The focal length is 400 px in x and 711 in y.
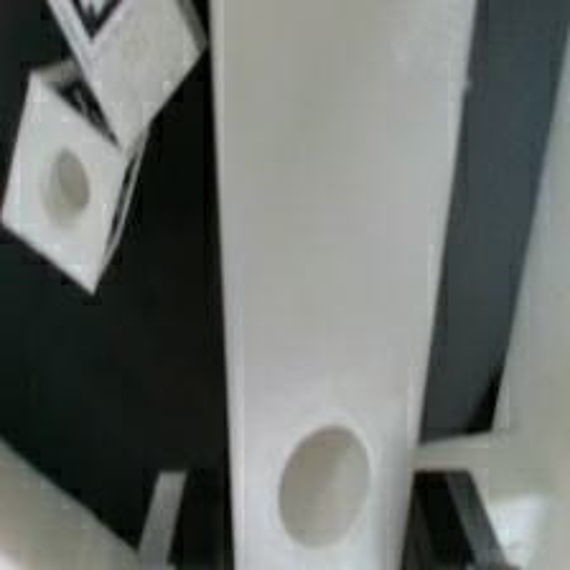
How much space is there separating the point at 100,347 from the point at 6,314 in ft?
0.122

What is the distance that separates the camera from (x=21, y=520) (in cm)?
16.6

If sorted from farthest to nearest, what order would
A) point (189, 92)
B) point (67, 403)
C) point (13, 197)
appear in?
point (67, 403) > point (189, 92) > point (13, 197)

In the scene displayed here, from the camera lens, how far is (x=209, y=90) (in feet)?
0.502

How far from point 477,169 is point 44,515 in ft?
0.663

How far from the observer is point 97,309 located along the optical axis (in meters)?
0.167

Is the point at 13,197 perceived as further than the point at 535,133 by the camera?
No

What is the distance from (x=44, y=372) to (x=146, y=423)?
43 mm

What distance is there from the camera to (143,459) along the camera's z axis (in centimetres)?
18.4

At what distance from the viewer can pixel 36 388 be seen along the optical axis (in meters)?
0.172

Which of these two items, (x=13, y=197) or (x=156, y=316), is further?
(x=156, y=316)

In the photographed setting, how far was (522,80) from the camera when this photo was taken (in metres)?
0.162

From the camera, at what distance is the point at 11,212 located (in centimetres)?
12.7

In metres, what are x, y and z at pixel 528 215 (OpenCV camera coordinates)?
(0.103, -0.016, 0.175)

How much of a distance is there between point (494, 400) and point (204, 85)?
155mm

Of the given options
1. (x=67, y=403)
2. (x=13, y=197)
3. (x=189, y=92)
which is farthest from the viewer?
(x=67, y=403)

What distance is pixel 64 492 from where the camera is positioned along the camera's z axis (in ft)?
0.604

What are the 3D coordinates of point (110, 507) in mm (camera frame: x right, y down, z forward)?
(-83, 59, 188)

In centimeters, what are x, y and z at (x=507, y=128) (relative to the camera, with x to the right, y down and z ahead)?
(9.0, -3.5, 16.6)

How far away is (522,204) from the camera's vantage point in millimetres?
173

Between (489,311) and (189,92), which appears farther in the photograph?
(489,311)

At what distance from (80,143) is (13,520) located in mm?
101
